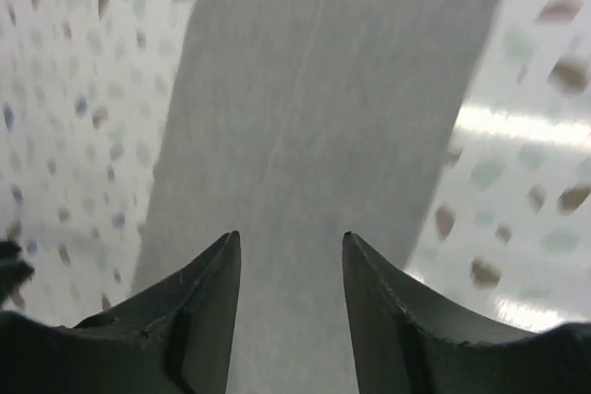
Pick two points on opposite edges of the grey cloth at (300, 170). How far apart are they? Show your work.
Actual size: about 20.6 cm
Opposite edges: (163, 139), (429, 200)
Size in the image = sqrt((429 - 163)^2 + (200 - 139)^2) = 273 px
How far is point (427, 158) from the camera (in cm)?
27.2
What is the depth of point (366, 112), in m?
0.282
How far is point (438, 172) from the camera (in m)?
0.271
